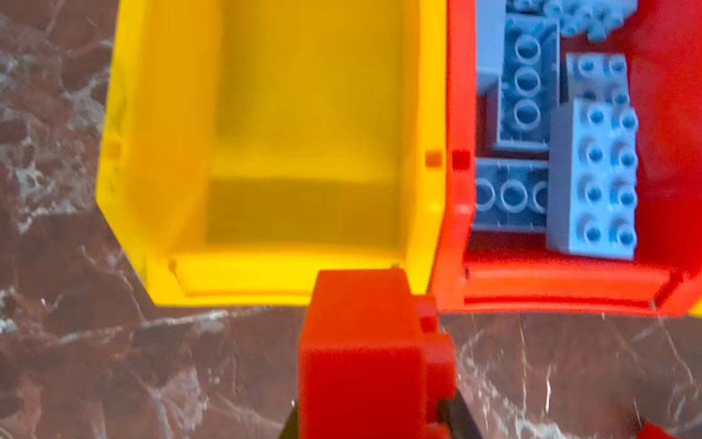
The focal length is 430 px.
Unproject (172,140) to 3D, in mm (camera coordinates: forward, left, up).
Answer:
(185, 74, 32)

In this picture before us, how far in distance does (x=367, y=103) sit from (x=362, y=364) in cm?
18.6

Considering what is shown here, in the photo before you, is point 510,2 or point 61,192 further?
point 61,192

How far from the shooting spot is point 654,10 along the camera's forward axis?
19.2 centimetres

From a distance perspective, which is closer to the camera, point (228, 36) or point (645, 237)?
point (645, 237)

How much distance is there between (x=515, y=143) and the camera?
0.662ft

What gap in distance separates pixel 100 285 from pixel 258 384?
9.3cm

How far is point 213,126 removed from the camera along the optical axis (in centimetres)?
22.7

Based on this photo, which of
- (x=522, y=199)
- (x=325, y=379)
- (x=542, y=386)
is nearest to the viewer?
(x=325, y=379)

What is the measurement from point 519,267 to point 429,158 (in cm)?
6.7

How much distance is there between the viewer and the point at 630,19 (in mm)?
210

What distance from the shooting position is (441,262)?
6.77 inches

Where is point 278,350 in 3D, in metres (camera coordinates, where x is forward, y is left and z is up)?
(0.229, 0.035, -0.060)

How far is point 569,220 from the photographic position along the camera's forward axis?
181mm

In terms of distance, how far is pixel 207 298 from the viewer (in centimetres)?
19.8

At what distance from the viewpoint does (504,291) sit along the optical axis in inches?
7.54

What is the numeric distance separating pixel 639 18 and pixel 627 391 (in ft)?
0.59

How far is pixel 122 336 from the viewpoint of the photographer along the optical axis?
0.23m

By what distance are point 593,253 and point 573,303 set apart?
2.4cm

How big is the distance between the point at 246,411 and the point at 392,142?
14.6cm

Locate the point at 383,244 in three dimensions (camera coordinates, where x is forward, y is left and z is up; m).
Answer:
(0.227, -0.018, -0.011)

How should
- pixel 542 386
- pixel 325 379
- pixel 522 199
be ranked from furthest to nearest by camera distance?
pixel 542 386 → pixel 522 199 → pixel 325 379

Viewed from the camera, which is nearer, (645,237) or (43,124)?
(645,237)
